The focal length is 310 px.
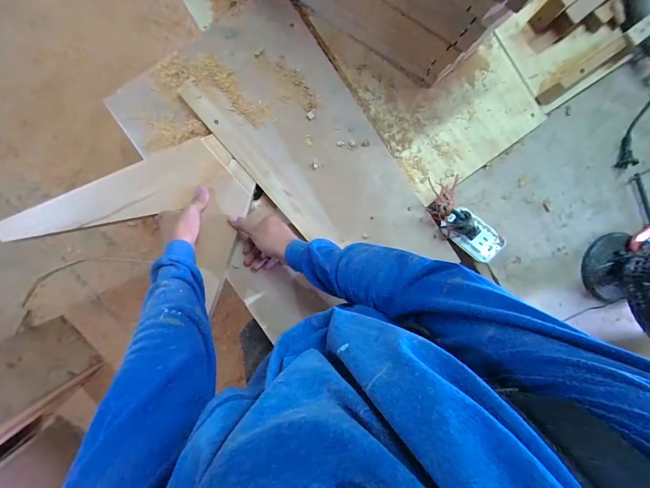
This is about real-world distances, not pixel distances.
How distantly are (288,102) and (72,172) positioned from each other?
1184 mm

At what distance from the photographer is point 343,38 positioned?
0.611 meters

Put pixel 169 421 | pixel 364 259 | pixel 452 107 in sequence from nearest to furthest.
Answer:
pixel 169 421, pixel 364 259, pixel 452 107

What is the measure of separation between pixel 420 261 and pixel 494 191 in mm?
362

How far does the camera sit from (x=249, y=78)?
59.4 centimetres

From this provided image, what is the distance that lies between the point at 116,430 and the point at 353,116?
0.575 meters

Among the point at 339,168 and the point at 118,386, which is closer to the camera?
the point at 118,386

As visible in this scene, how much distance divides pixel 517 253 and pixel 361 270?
0.410 meters

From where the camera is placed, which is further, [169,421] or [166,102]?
[166,102]

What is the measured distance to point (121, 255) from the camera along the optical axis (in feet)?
4.416

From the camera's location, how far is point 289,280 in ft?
2.010

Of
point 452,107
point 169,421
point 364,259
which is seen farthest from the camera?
point 452,107

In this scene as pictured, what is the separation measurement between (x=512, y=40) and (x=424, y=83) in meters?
0.200

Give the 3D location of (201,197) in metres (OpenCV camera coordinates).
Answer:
(-0.223, -0.084, 0.564)

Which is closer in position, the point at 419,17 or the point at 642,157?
the point at 419,17

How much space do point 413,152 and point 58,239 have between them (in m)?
1.448

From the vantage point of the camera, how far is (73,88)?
1228 millimetres

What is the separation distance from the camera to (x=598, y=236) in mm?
642

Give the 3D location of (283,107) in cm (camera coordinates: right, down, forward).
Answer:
(-8.1, -26.5, 60.3)

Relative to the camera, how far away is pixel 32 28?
118.6 centimetres

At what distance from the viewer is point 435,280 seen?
358 mm

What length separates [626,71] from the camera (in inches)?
24.00

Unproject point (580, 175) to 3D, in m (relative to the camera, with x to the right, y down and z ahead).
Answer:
(0.516, -0.139, 0.629)
